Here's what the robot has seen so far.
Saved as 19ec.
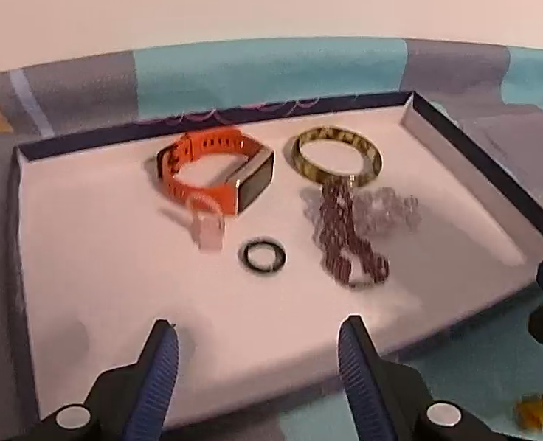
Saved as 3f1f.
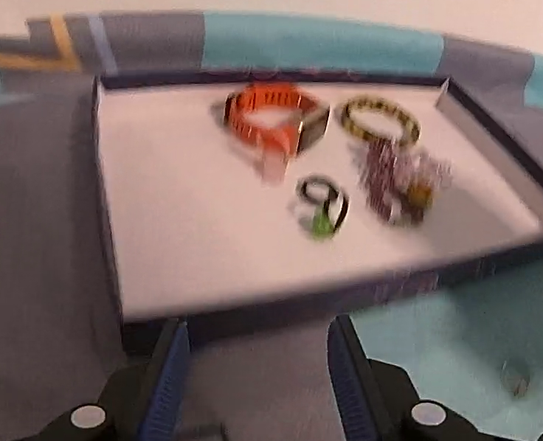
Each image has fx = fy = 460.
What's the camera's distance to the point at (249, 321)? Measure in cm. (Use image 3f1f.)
17.8 centimetres
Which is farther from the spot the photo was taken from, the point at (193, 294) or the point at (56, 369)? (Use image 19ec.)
The point at (193, 294)
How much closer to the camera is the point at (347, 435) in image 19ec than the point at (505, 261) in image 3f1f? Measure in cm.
5.8 centimetres
